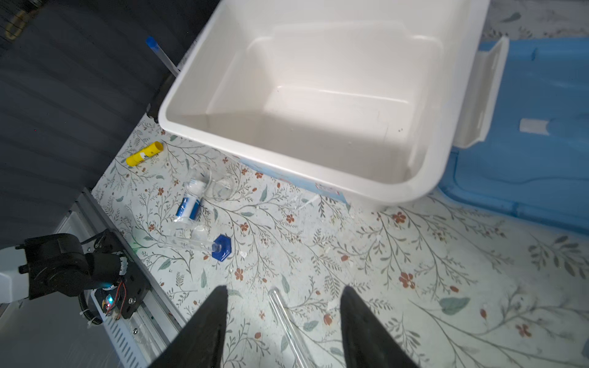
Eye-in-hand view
### Find how much the long tube at column 287, row 324 is above or below the end effector axis, per the wrist camera. In mm, please. Format: JSON Positive means down.
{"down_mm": 222}

### Looking at the image, how far left or right of the fingertips is the long tube at column 287, row 324? In mm, please. Format: JSON Count left as positive.
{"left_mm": -7}

### In gripper-forward terms, how far away is the long tube at column 287, row 324 from the tips? In mm, please. Format: JSON
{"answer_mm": 116}

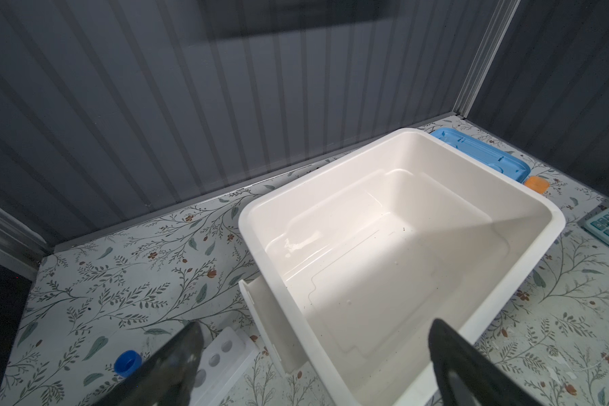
### Looking at the image, how far left or right of the fingertips is the white bin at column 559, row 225? In mm, please. Format: JSON Count left as positive.
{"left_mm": -274}

### In gripper-forward terms, how far away is the white bin from the tips? In mm, please. Format: JSON
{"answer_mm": 150}

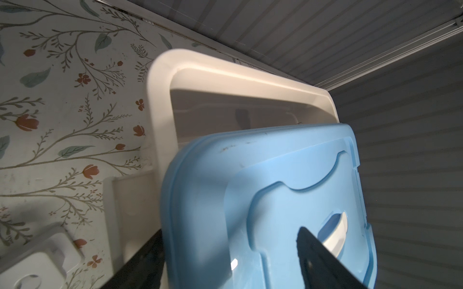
### Looking at the image, how far left or right of the fingertips is the lid at column 275, row 200? In mm, please. Format: JSON Count left as positive.
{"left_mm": -34}

### In gripper-forward terms, how far away is the lid at column 275, row 200 from the tips? In mm, please. Format: JSON
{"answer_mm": 29}

